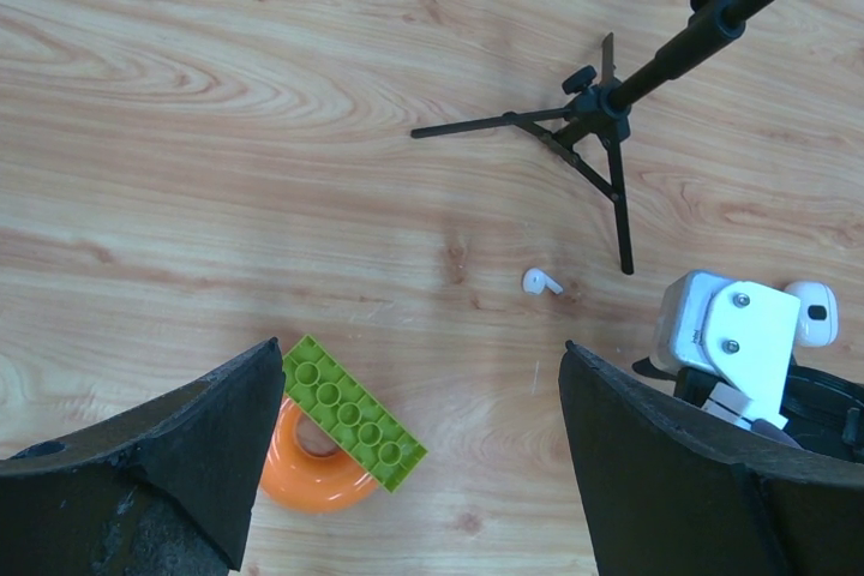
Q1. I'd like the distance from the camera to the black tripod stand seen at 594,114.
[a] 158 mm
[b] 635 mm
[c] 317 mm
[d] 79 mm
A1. c

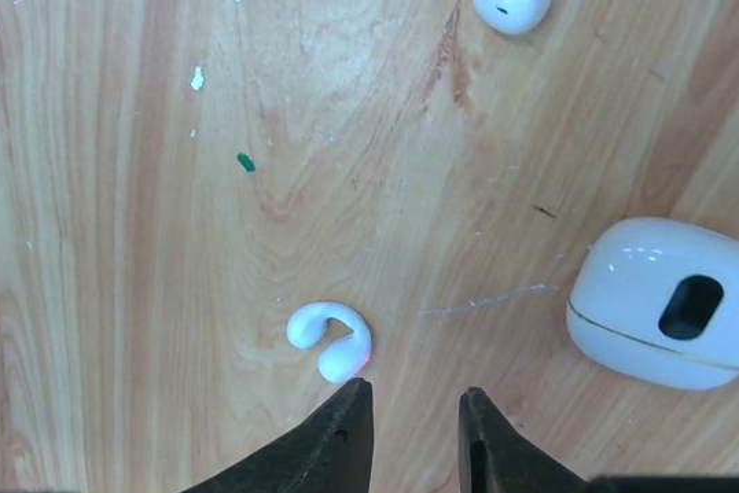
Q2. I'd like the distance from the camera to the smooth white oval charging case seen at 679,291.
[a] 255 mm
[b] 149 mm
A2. b

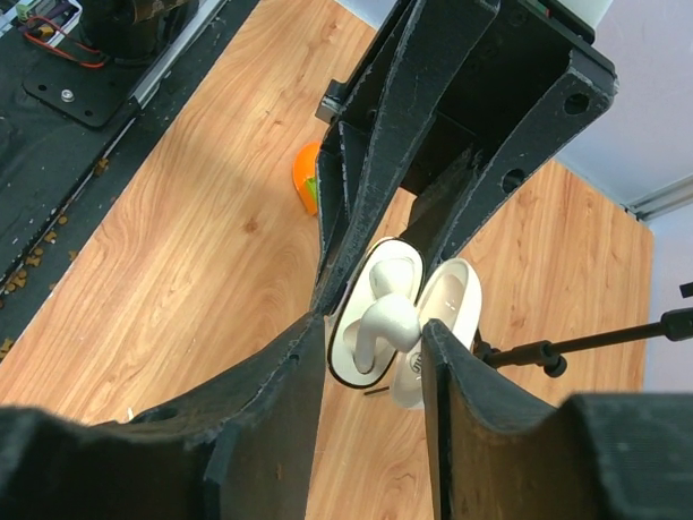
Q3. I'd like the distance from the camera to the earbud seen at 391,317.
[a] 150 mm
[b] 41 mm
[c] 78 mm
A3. a

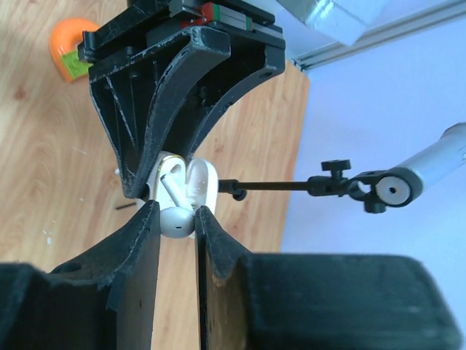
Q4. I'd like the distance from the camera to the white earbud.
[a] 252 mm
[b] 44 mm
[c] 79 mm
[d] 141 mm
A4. d

